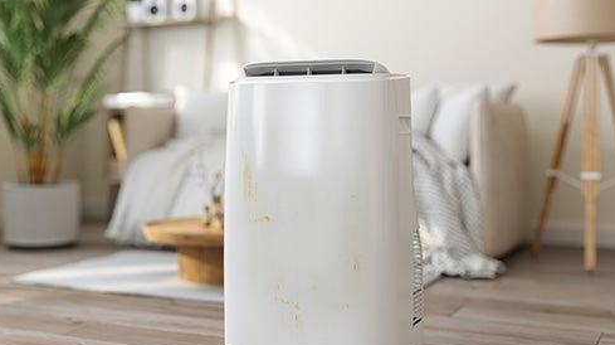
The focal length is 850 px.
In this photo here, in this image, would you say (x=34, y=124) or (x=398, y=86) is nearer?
(x=398, y=86)

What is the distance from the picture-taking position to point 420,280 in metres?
1.83

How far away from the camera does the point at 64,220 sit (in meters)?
3.71

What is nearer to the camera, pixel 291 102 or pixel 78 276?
pixel 291 102

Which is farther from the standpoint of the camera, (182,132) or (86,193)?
(86,193)

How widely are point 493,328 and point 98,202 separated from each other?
3.32 m

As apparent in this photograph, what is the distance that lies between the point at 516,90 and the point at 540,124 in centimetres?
20

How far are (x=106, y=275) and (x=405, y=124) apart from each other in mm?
1616

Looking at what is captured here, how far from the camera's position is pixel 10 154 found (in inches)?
176

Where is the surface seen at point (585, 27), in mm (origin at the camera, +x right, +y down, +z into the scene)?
(1008, -527, 3151)

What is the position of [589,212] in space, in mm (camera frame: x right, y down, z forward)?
(1054, 149, 3232)

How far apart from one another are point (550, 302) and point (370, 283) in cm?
110

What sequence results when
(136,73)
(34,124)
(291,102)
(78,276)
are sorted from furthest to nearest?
(136,73) > (34,124) > (78,276) > (291,102)

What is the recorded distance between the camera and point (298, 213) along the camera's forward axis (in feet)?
5.41

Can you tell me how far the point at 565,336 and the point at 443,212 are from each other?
3.47 feet

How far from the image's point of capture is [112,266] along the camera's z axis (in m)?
3.15

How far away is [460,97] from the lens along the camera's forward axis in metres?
3.53

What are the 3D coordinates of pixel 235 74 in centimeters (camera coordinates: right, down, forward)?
(-40, -54, 469)

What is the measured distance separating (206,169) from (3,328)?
1566 millimetres

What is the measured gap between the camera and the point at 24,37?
364 centimetres

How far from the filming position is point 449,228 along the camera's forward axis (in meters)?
3.08

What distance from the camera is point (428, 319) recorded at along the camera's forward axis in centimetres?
228

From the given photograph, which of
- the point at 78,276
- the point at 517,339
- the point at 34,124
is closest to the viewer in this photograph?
the point at 517,339
